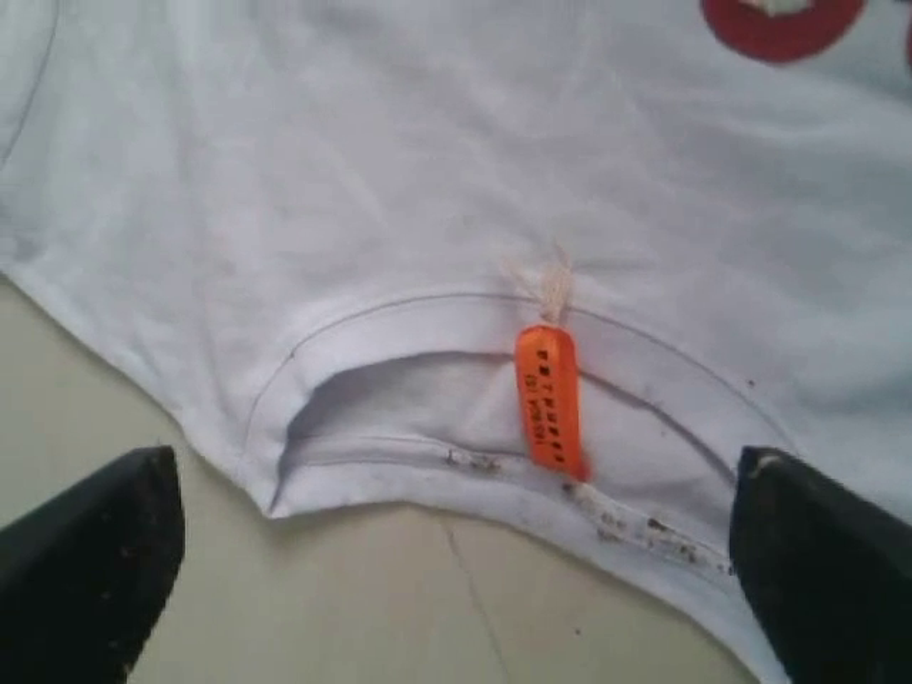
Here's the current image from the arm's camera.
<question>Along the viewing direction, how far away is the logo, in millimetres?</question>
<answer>180mm</answer>
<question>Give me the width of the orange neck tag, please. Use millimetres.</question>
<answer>18mm</answer>
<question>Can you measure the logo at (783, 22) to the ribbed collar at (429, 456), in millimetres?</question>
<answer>164mm</answer>
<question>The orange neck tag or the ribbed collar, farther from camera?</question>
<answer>the ribbed collar</answer>
